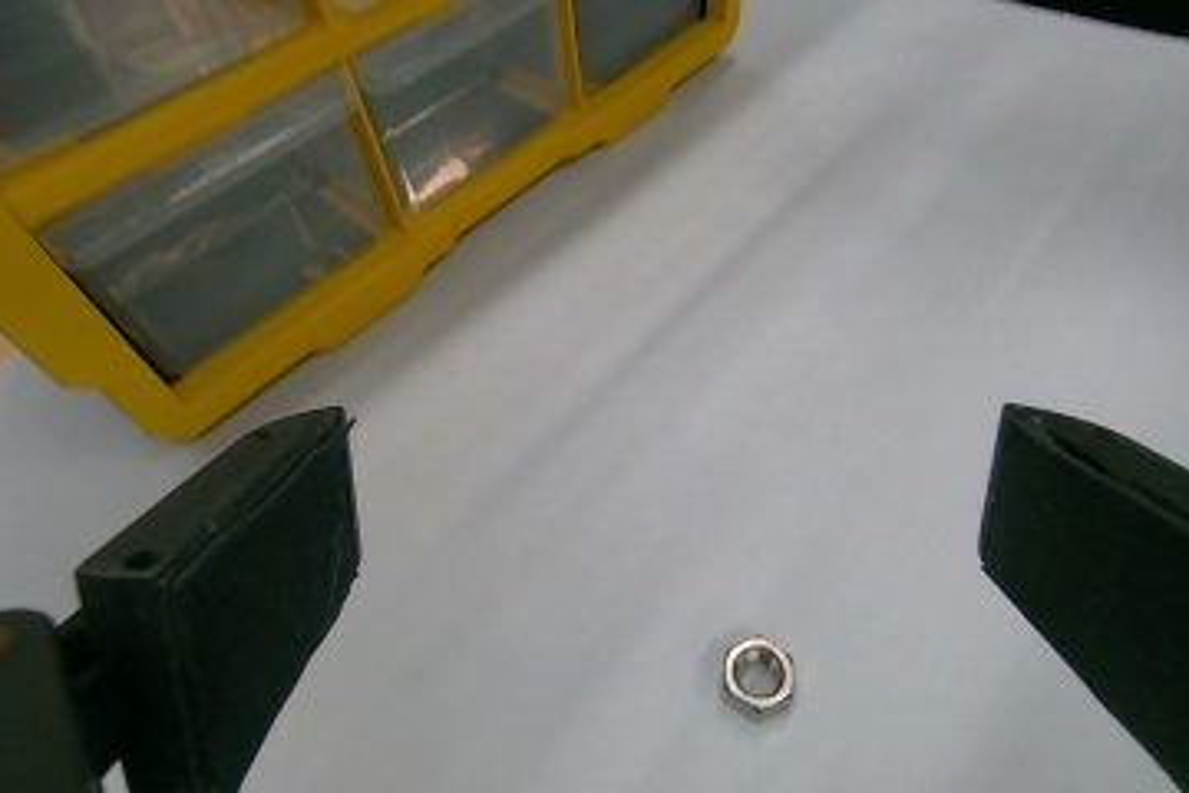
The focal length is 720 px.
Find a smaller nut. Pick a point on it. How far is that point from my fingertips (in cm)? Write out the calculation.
Where the fingertips would meet: at (657, 444), depth: about 11.4 cm
Smaller nut: at (757, 679), depth: about 22.5 cm
Forward = object depth - fingertip depth = 22.5 - 11.4 = 11.1 cm
Right of the fingertips: about 4.1 cm
Down from the fingertips: about 8.1 cm
Total distance = sqrt(forward^2 + right^2 + down^2) = sqrt(11.1^2 + 4.1^2 + 8.1^2) = 14.3 cm
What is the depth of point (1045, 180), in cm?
35.3
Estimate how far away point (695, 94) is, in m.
0.426
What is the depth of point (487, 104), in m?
0.339
